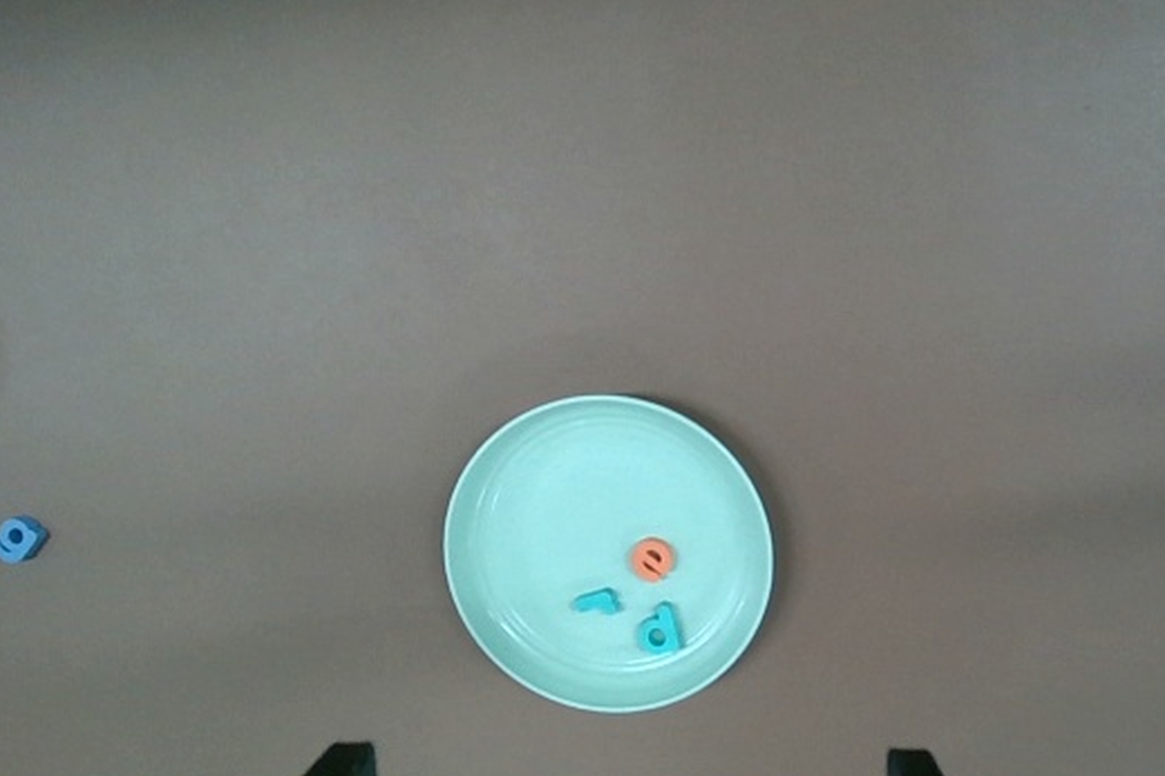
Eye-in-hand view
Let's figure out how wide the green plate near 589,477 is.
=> 198 mm.
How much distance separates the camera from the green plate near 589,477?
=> 527 mm.
